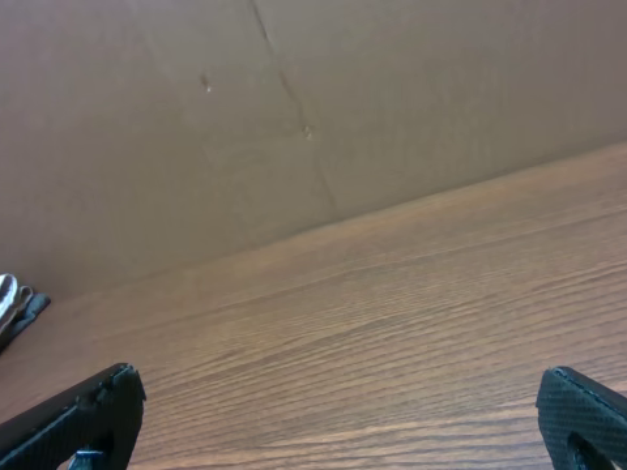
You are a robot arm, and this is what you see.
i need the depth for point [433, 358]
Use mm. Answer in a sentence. The camera is 338 mm from point [433, 358].
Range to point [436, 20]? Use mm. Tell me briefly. Looks like 508 mm.
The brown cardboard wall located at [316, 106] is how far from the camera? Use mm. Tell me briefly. About 574 mm from the camera.
